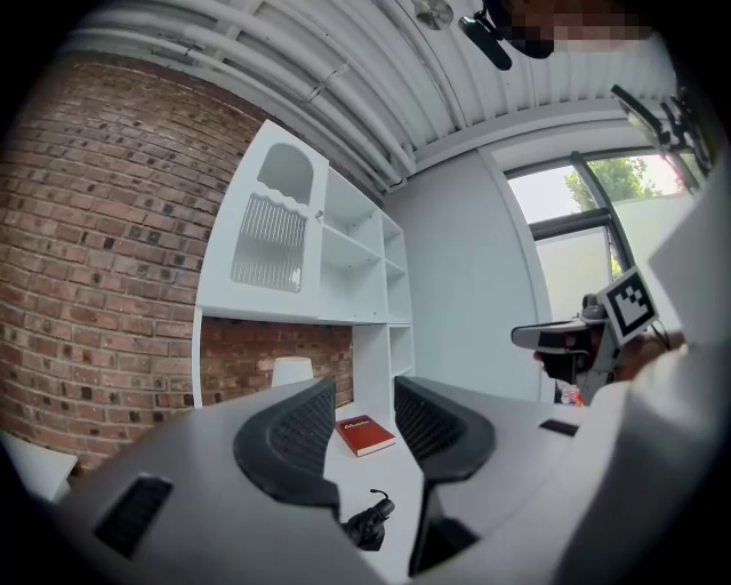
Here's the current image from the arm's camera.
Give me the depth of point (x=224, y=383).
481 mm

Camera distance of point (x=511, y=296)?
930 mm

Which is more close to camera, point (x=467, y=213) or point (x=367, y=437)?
point (x=367, y=437)

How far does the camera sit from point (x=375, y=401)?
772 mm

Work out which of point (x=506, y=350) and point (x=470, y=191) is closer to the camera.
point (x=506, y=350)

